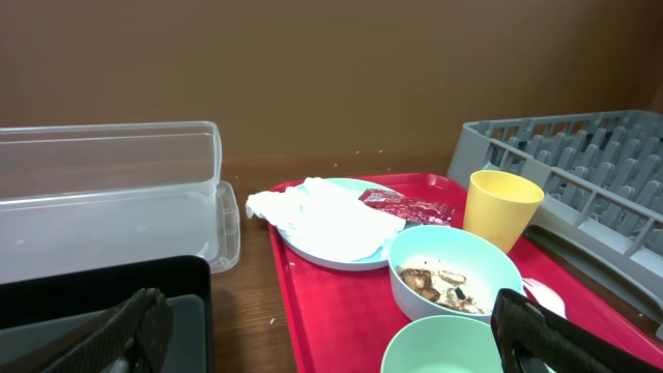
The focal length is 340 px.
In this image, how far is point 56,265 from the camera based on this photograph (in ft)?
1.10

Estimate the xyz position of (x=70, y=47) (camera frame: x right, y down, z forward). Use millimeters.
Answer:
(-370, -199, 469)

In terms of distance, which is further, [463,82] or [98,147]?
[463,82]

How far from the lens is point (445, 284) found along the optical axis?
32.0cm

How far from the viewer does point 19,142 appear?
391 mm

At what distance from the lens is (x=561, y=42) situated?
0.69 meters

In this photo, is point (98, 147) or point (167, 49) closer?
point (98, 147)

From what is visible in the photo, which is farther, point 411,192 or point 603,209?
point 411,192

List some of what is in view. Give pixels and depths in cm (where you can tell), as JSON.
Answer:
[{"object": "rack", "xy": [580, 165], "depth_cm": 60.4}, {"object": "clear tub", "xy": [109, 197]}]

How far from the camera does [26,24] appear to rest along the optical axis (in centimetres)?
44.4

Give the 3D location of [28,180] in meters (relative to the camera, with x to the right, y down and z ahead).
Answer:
(-0.384, -0.009, 0.419)

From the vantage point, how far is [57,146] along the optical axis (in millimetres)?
405

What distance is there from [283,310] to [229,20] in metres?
0.43

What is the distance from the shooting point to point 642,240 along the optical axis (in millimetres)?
319

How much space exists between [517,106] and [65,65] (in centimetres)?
83.2

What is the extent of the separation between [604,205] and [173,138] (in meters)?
0.51

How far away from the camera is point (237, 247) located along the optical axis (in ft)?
1.24

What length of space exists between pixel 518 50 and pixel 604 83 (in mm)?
278
